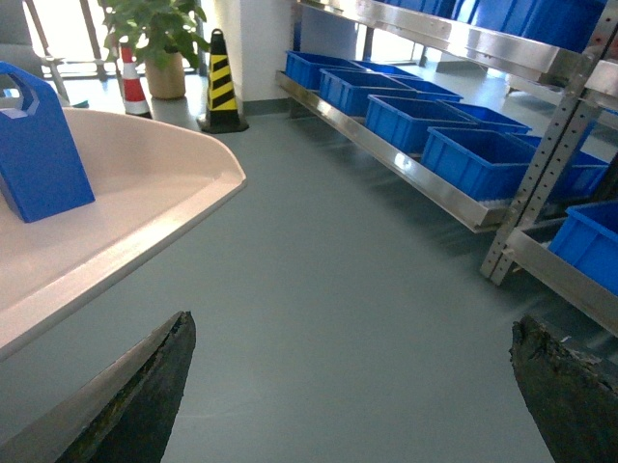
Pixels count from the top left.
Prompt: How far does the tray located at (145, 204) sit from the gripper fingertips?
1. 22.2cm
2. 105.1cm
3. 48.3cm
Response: 1

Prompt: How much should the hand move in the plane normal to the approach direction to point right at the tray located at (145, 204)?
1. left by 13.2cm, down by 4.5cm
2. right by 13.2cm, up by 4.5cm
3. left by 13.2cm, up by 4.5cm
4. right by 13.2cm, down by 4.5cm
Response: 1

